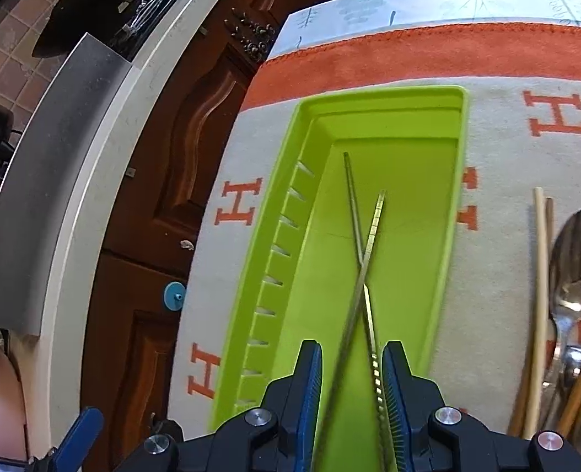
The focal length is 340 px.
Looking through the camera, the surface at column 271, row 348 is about 0.219 meters away.
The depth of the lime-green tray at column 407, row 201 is 0.208 meters.
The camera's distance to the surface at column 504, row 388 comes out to 0.141 meters.
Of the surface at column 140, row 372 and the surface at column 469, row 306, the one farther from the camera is the surface at column 140, row 372.
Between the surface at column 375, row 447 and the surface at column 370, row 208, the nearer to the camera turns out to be the surface at column 375, row 447.
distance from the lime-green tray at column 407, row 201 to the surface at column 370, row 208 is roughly 0.026 meters
